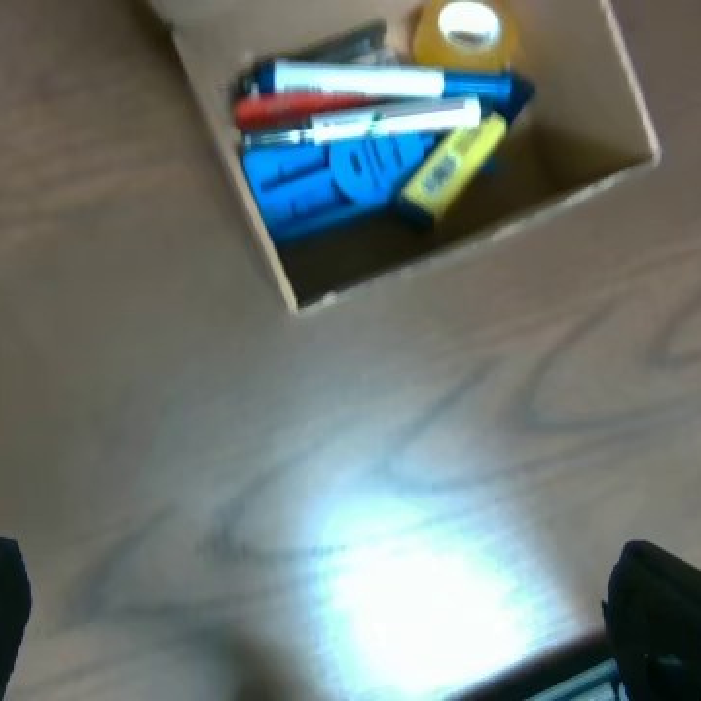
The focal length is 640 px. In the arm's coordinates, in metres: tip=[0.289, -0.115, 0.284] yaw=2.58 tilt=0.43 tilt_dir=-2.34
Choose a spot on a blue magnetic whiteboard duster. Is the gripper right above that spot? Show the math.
Blue magnetic whiteboard duster: at (328, 184)
Where the gripper would land: (264, 387)
Gap right in the picture ≈ 0.034 m
Gap up in the picture ≈ 0.119 m
Picture right, in the arm's axes = (cos(yaw), sin(yaw)) = (cos(2.58), sin(2.58)) = (-0.846, 0.533)
Picture up, in the arm's axes = (-sin(yaw), cos(yaw)) = (-0.533, -0.846)
Move = gap right × picture right + gap up × picture up = 0.034 × (-0.846, 0.533) + 0.119 × (-0.533, -0.846) = (-0.092, -0.083) m
Goal = tip + move = (0.289, -0.115) + (-0.092, -0.083) = (0.197, -0.198) m
Length of the move = √((-0.092)² + (-0.083)²) = 0.124 m
Lined up (within 0.02 m)? 0.124 ≥ 0.02, so no
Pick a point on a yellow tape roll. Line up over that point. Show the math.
Yellow tape roll: at (466, 39)
Where the gripper would land: (264, 387)
Gap right in the picture ≈ 0.111 m
Gap up in the picture ≈ 0.203 m
Picture right, in the arm's axes = (cos(yaw), sin(yaw)) = (cos(2.58), sin(2.58)) = (-0.846, 0.533)
Picture up, in the arm's axes = (-sin(yaw), cos(yaw)) = (-0.533, -0.846)
Move = gap right × picture right + gap up × picture up = 0.111 × (-0.846, 0.533) + 0.203 × (-0.533, -0.846) = (-0.202, -0.113) m
Goal = tip + move = (0.289, -0.115) + (-0.202, -0.113) = (0.087, -0.228) m
Length of the move = √((-0.202)² + (-0.113)²) = 0.231 m
Lined up before moving (within 0.02 m)? 0.231 ≥ 0.02, so no
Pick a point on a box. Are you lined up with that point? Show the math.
Box: at (583, 143)
Where the gripper would land: (264, 387)
Gap right in the picture ≈ 0.172 m
Gap up in the picture ≈ 0.141 m
Picture right, in the arm's axes = (cos(yaw), sin(yaw)) = (cos(2.58), sin(2.58)) = (-0.846, 0.533)
Picture up, in the arm's axes = (-sin(yaw), cos(yaw)) = (-0.533, -0.846)
Move = gap right × picture right + gap up × picture up = 0.172 × (-0.846, 0.533) + 0.141 × (-0.533, -0.846) = (-0.221, -0.028) m
Goal = tip + move = (0.289, -0.115) + (-0.221, -0.028) = (0.068, -0.143) m
Length of the move = √((-0.221)² + (-0.028)²) = 0.223 m
Lined up (within 0.02 m)? 0.223 ≥ 0.02, so no
